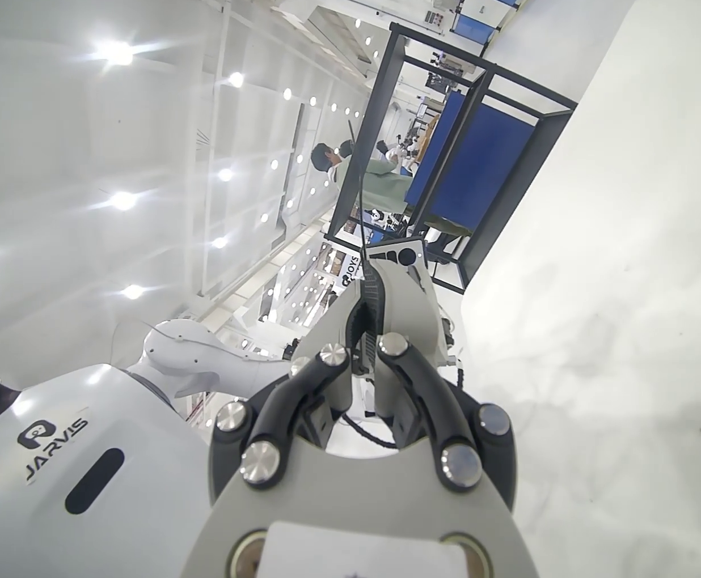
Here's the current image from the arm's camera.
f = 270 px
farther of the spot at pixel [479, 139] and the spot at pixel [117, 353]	The spot at pixel [117, 353]
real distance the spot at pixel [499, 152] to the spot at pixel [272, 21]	4.55 m
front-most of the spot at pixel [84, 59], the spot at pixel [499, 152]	The spot at pixel [499, 152]
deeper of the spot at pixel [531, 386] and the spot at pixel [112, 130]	The spot at pixel [112, 130]
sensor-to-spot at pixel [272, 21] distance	3.73 m
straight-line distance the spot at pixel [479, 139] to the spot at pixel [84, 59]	3.58 m
